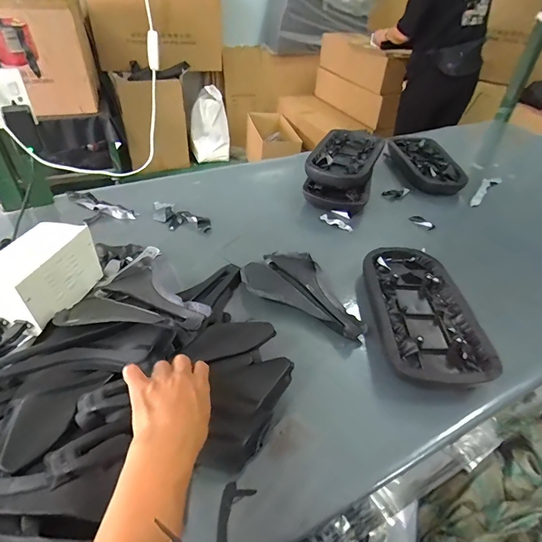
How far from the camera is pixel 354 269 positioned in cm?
81.4

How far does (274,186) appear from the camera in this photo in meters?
0.86

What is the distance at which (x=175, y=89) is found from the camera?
2.48m

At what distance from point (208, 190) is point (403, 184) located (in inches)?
21.03

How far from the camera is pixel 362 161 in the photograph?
0.86m

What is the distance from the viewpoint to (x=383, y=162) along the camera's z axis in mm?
1080

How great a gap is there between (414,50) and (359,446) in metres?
2.15

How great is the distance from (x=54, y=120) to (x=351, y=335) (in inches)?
103.99

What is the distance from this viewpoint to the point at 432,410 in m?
0.50

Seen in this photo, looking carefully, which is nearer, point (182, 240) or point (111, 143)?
point (182, 240)

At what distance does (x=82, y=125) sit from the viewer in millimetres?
2413

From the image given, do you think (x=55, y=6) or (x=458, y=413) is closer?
(x=458, y=413)

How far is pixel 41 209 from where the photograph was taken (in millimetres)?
815

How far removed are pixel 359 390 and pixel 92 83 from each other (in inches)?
96.55

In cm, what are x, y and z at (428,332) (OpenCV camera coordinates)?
(23.8, 9.3, 54.8)

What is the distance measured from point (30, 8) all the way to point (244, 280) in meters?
2.27

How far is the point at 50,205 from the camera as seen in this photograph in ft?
2.71

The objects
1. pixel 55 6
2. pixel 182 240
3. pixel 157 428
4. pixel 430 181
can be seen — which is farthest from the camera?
pixel 55 6

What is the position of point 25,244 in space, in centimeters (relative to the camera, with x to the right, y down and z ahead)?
(-36.1, -3.9, 53.4)

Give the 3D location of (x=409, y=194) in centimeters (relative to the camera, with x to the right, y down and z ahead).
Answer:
(35.1, -19.5, 92.2)

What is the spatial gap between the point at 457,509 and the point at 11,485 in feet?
3.69

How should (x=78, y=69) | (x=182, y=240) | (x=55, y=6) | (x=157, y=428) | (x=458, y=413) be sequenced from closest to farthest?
1. (x=157, y=428)
2. (x=458, y=413)
3. (x=182, y=240)
4. (x=55, y=6)
5. (x=78, y=69)

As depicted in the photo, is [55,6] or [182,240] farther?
[55,6]
